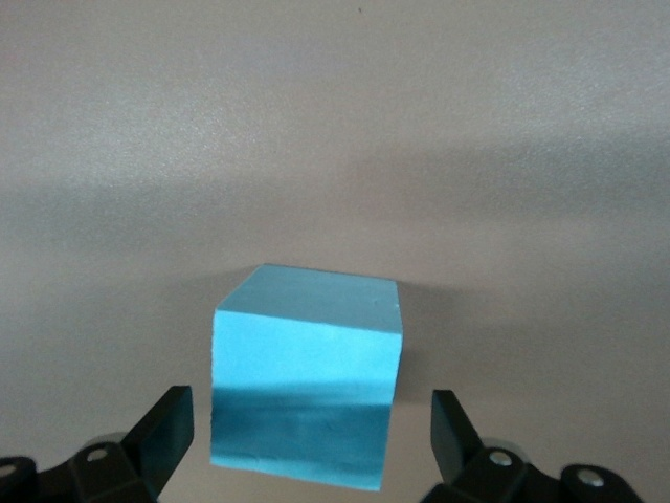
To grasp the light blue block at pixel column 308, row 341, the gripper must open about 6 cm.
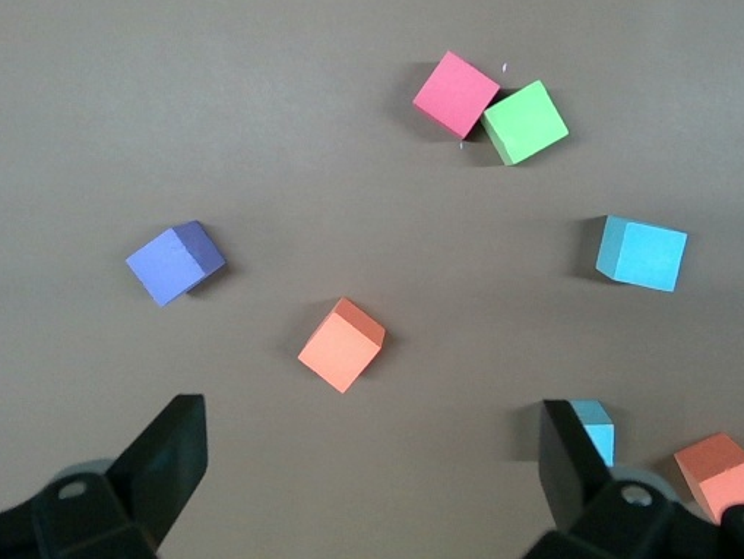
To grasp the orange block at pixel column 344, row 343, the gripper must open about 6 cm.
